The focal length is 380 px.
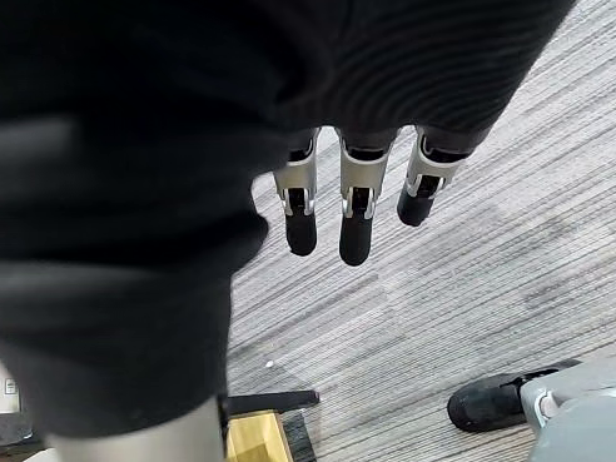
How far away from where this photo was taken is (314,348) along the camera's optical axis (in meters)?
0.634

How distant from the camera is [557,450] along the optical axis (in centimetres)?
18.3

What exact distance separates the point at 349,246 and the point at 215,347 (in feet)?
0.405

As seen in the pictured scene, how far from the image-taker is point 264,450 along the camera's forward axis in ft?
1.671

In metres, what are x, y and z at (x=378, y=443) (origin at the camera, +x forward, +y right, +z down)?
(0.534, 0.107, 0.323)

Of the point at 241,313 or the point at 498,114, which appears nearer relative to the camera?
the point at 498,114

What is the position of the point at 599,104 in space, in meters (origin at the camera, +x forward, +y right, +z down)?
(0.532, 0.411, -0.178)

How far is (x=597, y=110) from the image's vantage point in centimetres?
53.0

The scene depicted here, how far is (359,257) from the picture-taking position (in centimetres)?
18.3

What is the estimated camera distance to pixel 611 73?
53.7 centimetres

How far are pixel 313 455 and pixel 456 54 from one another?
0.646 metres

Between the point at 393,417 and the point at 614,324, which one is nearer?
the point at 614,324

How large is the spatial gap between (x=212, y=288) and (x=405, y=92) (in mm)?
50

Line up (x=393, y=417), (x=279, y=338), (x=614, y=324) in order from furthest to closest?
1. (x=279, y=338)
2. (x=393, y=417)
3. (x=614, y=324)

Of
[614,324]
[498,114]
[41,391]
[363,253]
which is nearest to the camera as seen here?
[41,391]

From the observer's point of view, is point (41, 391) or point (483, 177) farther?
point (483, 177)

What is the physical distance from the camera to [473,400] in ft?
1.537

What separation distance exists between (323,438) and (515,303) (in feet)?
1.193

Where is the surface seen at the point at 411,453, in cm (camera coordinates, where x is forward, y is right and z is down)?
(50.7, 14.9, 32.3)

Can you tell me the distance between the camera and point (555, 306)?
1.570 feet

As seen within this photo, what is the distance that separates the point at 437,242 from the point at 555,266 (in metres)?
0.163

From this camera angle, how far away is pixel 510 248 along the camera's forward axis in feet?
1.732

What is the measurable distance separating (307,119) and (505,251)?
0.541m
